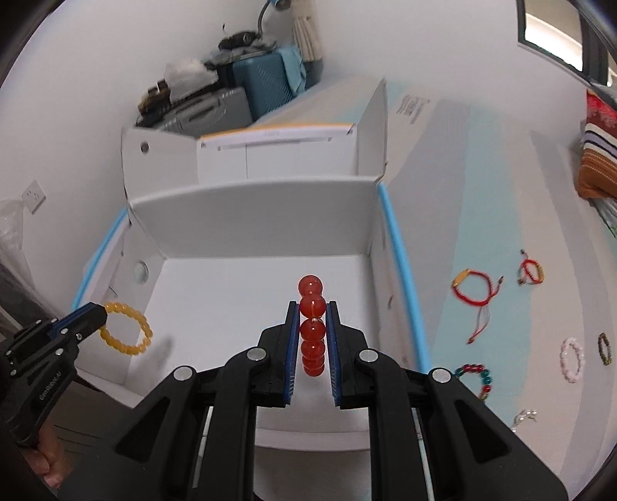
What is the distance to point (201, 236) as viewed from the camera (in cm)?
30.1

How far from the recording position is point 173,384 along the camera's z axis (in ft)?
0.181

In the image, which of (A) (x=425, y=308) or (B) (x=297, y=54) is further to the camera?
(B) (x=297, y=54)

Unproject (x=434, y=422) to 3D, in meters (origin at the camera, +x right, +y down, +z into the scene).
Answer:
(0.035, 0.050, 0.049)

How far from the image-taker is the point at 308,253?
32.0cm

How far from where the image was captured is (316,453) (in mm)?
91

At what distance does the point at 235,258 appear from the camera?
13.02 inches

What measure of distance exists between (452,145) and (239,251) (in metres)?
0.632

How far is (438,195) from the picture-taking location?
404mm

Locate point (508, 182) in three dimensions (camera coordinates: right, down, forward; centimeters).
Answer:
(48.9, -17.3, 43.5)

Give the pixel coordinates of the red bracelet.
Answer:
(311, 332)

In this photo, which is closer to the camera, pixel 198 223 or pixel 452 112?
pixel 198 223

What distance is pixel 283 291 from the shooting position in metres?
0.291

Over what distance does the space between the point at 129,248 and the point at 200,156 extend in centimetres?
27.7

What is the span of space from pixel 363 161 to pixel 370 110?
3.70 inches

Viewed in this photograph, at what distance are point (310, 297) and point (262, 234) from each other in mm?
193

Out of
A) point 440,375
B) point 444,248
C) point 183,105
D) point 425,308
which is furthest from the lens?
point 183,105

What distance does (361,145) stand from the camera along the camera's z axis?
1.275 feet
